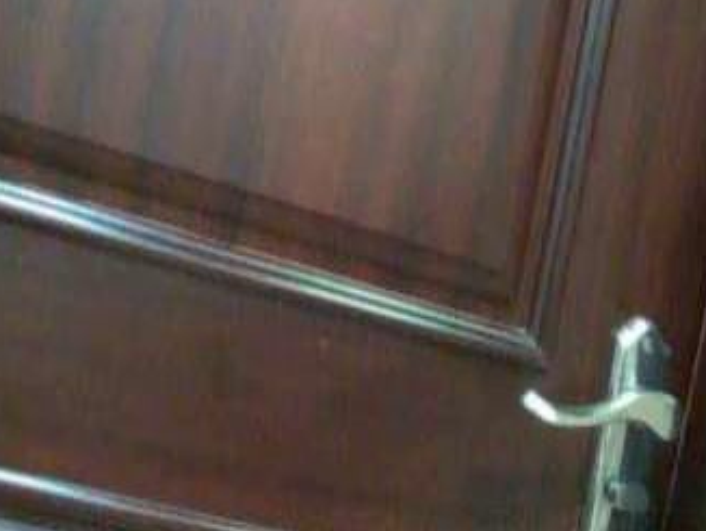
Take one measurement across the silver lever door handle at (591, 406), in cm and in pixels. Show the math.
Real span ≈ 10.6 cm
Edge pixels: (522, 398), (677, 417)
Span in pixels = √((677 − 522)² + (417 − 398)²) = 156 px
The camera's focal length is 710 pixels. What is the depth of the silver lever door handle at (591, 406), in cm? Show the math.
Depth = focal length × real span / span in pixels = 710 × 10.6 / 156 = 48.2 cm
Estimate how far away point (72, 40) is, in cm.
43.8
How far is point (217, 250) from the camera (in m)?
0.46
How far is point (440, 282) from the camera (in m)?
0.48
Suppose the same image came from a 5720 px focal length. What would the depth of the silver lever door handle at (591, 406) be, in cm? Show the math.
Depth = focal length × real span / span in pixels = 5720 × 10.6 / 156 = 388.7 cm
